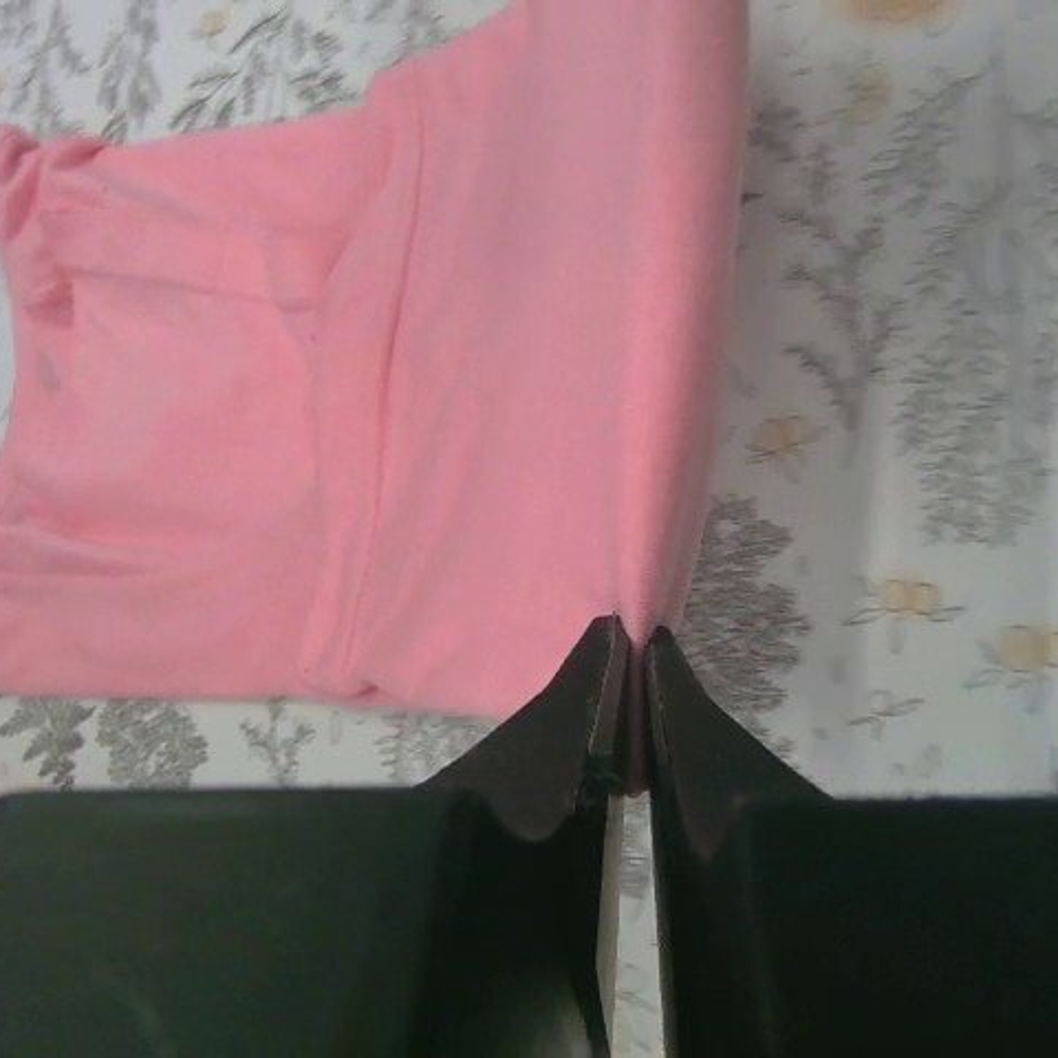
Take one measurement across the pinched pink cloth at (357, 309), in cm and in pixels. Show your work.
Actual size ≈ 22.0 cm
Edges: (339, 697), (367, 98)
Size in the image = √((367 - 339)² + (697 - 98)²) = 600 px
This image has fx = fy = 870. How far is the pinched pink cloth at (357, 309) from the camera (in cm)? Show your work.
Depth = focal length × actual size / size in the image = 870 × 22.0 / 600 = 31.9 cm
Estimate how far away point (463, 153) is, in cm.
30.0
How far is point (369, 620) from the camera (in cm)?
29.4
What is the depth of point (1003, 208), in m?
0.25
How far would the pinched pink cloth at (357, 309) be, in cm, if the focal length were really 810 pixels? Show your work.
Depth = focal length × actual size / size in the image = 810 × 22.0 / 600 = 29.7 cm
